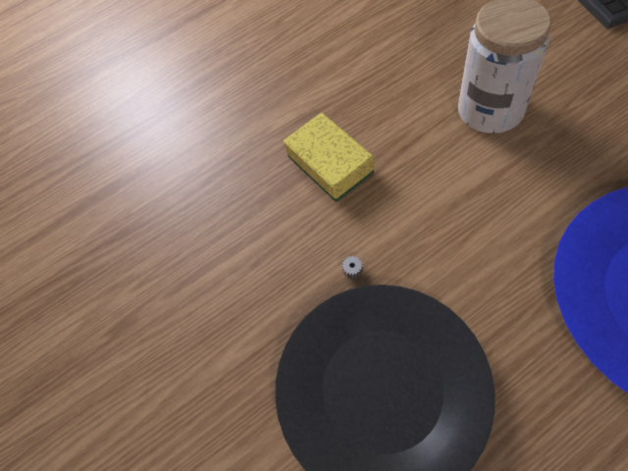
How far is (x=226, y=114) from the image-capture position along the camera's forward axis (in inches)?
26.15

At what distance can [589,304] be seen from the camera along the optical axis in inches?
18.81

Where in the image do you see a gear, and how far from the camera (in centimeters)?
(352,267), 53.8 centimeters

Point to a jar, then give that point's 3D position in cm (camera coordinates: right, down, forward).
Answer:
[502, 64], at (18.5, -16.8, 49.9)

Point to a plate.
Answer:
(385,385)

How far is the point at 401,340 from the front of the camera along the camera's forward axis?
492 millimetres

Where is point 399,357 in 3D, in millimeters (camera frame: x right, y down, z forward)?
(82, 116, 484)

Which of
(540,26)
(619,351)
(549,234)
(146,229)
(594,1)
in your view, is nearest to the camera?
(619,351)

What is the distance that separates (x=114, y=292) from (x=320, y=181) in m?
0.26

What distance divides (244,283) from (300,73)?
1.003 ft

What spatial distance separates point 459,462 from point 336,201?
291 mm

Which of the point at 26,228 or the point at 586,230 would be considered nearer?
the point at 586,230

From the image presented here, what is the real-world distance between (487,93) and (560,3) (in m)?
0.26

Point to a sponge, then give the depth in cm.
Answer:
(330,156), 57.0 cm

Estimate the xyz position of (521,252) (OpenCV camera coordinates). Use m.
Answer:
(0.213, 0.018, 0.522)

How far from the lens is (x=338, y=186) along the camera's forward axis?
556mm

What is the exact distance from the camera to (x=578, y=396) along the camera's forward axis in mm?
452

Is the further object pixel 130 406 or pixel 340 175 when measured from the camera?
pixel 340 175

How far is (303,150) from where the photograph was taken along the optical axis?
579mm

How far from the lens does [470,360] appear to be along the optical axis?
0.46m

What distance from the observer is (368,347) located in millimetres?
493
